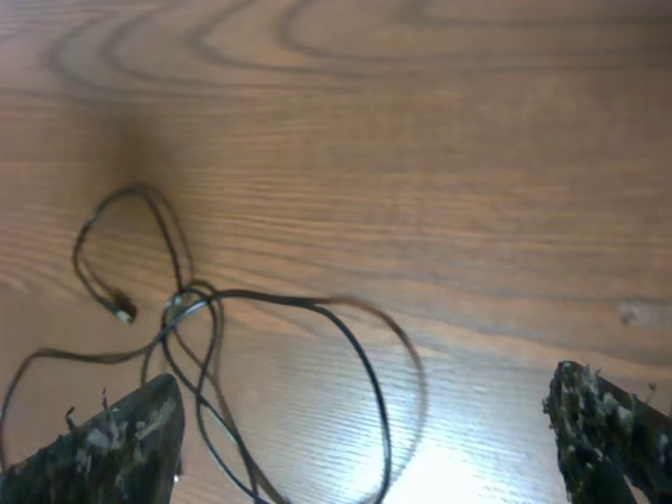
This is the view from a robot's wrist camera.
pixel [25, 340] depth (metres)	0.503
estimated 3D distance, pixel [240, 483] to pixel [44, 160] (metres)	0.389
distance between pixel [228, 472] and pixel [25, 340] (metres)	0.286
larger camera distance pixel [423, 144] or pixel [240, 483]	pixel [240, 483]
